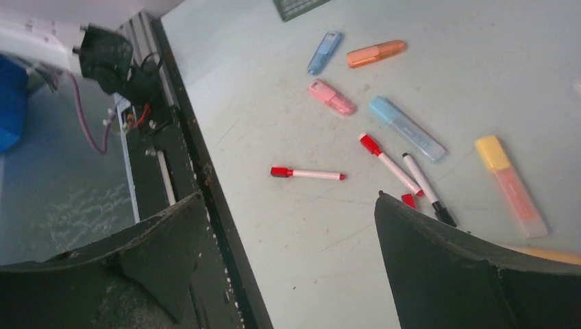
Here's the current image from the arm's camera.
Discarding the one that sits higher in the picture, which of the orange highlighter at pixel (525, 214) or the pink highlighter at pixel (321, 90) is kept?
the orange highlighter
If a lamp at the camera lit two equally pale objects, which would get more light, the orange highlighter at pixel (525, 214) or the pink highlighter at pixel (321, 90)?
the orange highlighter
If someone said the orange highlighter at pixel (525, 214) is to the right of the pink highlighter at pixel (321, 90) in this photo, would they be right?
yes
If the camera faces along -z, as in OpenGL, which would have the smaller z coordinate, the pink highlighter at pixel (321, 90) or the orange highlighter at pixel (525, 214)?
the pink highlighter
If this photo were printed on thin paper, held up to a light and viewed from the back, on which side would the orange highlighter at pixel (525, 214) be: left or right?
left
